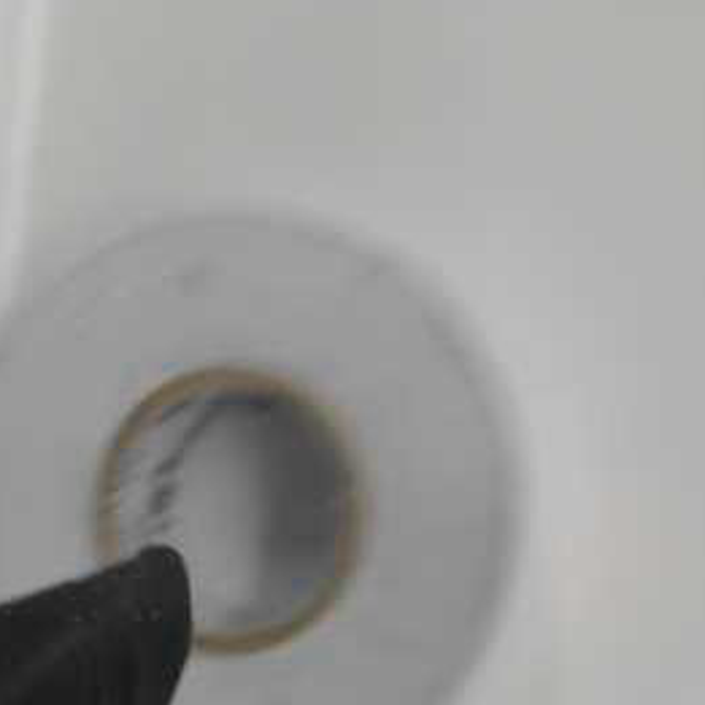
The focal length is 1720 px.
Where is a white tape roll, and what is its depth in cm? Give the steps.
Pixel: (228, 509)
Edge pixels: (38, 300), (448, 692)
Span in pixels = sqrt((448 - 38)^2 + (692 - 300)^2) = 567 px
Real span: about 7.2 cm
Depth = focal length * real span / span in pixels = 1720 * 7.2 / 567 = 21.8 cm
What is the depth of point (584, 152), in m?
0.228
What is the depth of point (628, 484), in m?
0.227
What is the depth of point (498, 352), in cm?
22.9
